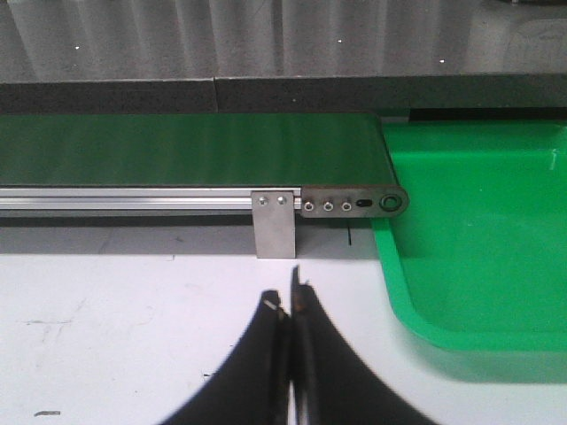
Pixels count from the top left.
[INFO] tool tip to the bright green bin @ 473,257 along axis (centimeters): 22.5
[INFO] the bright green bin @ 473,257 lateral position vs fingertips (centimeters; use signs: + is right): 15.4
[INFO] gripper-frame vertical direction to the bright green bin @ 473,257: down
